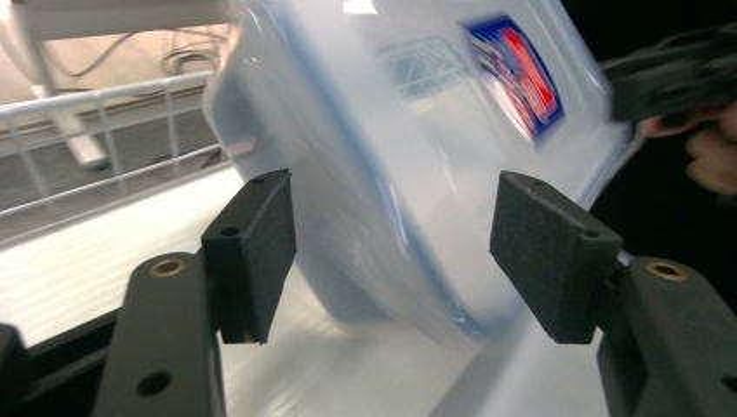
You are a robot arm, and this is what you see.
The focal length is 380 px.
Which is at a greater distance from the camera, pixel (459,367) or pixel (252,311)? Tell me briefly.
Probably pixel (459,367).

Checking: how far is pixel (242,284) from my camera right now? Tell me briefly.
Looks like 7.9 cm.

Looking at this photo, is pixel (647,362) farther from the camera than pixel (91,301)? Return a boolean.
False

